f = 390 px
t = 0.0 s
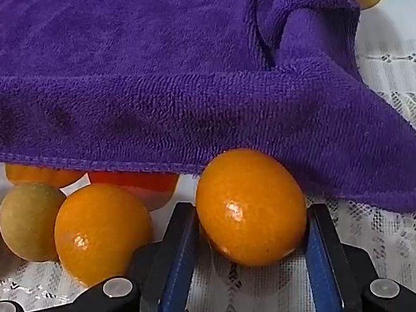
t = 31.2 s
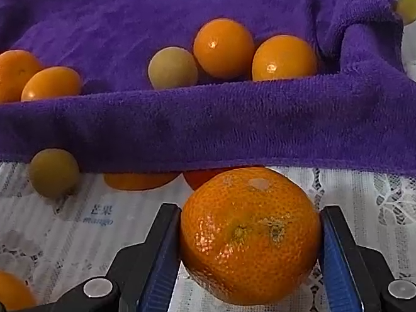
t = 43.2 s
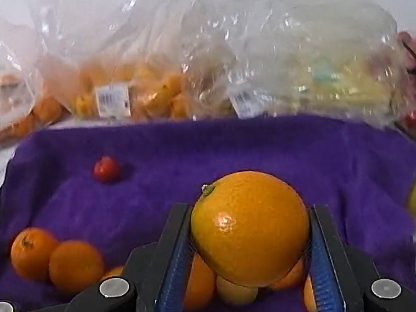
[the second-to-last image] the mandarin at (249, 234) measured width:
41 millimeters
